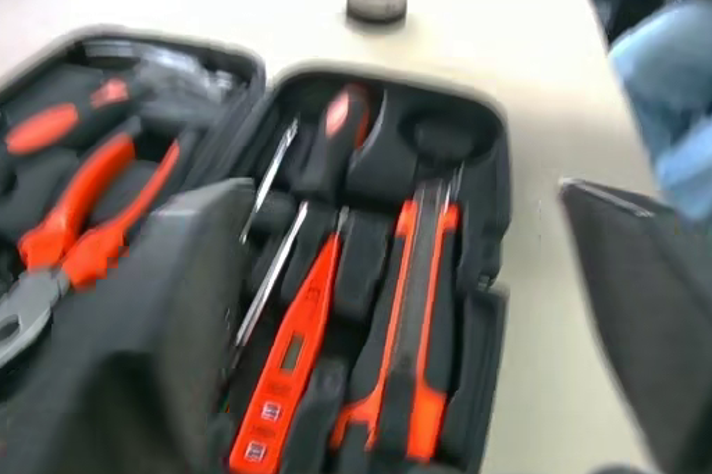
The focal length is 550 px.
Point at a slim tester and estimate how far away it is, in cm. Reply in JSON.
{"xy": [287, 363], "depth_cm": 20.9}
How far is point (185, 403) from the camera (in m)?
0.075
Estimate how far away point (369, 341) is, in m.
0.222
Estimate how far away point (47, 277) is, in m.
0.226
